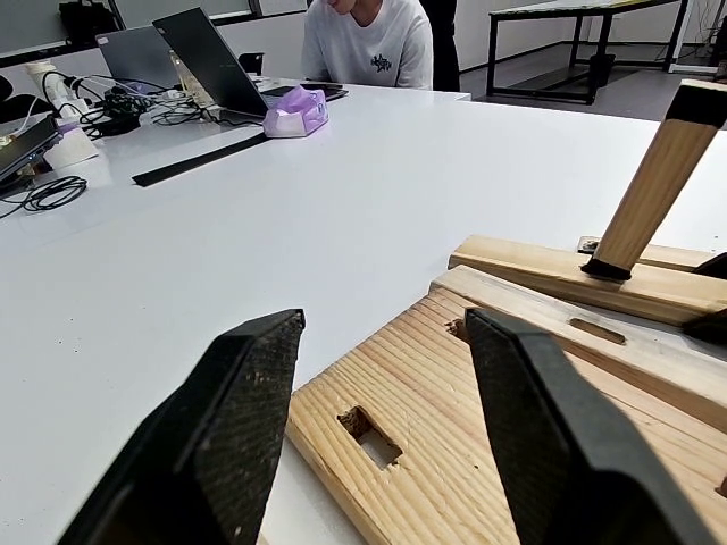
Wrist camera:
Figure out whether the spot at pixel <25, 343> or the spot at pixel <504, 304> is nearer the camera.
A: the spot at pixel <504, 304>
B: the spot at pixel <25, 343>

A

The spot at pixel <25, 343> from the spot at pixel <636, 231>, distance?
A: 96.3 centimetres
B: 44.6 centimetres

B

Depth reading at the spot at pixel <412, 217>?
A: 37.4 centimetres
B: 66.3 centimetres

A

